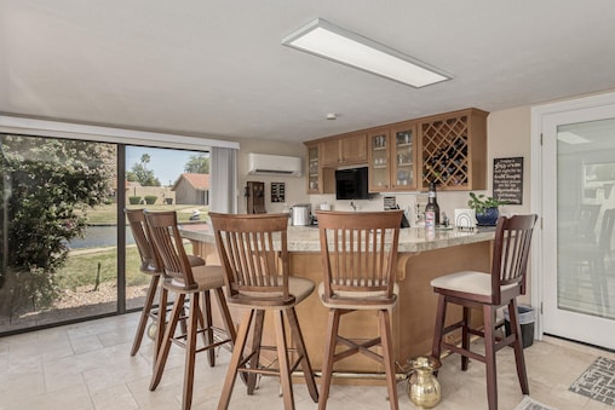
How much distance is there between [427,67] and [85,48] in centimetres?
207

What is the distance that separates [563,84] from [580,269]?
1.62 meters

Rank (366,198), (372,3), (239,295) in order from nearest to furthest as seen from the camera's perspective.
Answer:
(372,3), (239,295), (366,198)

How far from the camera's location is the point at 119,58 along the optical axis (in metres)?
2.39

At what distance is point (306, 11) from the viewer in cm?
176

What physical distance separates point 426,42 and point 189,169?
364 cm

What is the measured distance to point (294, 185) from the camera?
5.89 metres

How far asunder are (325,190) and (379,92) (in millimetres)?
2583

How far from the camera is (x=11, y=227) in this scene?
394cm

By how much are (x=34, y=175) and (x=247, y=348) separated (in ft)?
9.57

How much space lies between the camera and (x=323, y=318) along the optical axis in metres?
2.65

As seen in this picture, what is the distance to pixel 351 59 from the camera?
89.6 inches

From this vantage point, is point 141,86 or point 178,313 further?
point 141,86

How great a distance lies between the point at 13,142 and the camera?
13.0 ft

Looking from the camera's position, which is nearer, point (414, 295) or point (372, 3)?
point (372, 3)

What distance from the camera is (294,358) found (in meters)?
2.65

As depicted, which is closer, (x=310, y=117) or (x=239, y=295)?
(x=239, y=295)

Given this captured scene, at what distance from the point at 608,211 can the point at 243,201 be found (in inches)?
163

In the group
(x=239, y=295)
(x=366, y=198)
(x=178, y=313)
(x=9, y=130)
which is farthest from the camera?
(x=366, y=198)

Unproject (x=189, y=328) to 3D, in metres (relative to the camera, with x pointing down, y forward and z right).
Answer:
(0.74, 2.34, -0.70)

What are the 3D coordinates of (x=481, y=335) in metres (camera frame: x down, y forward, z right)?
(0.88, 2.47, 1.18)

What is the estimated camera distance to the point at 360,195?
4956 millimetres

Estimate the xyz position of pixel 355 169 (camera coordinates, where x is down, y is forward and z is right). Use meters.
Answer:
(-0.47, 5.00, 0.65)
